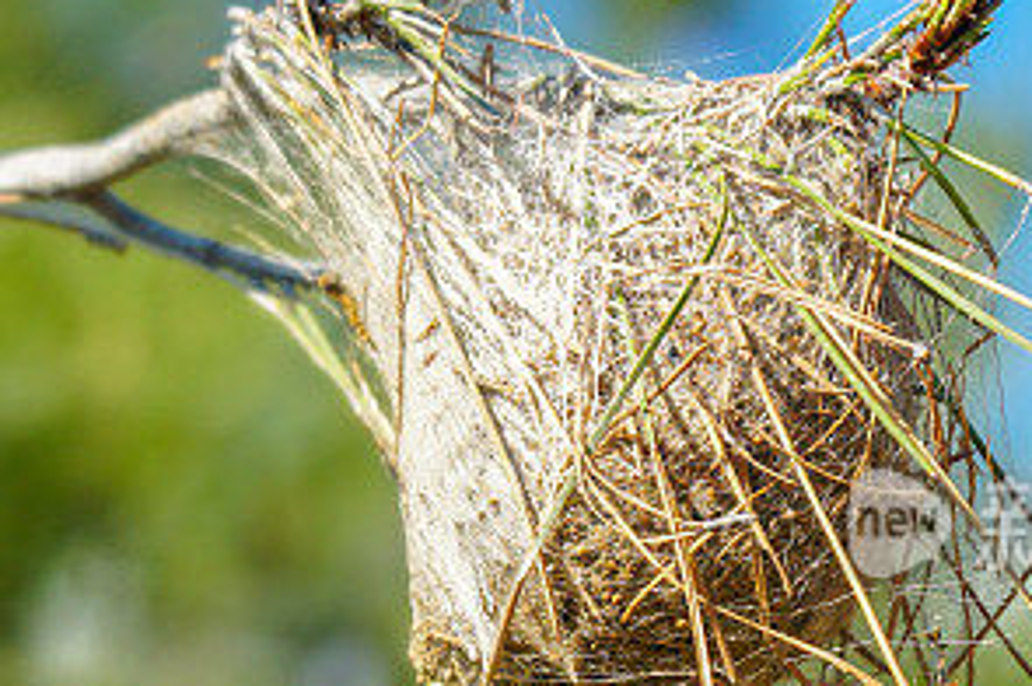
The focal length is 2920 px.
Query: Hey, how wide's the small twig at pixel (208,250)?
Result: ~0.3 cm.
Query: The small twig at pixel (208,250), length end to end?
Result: ~3.0 cm.
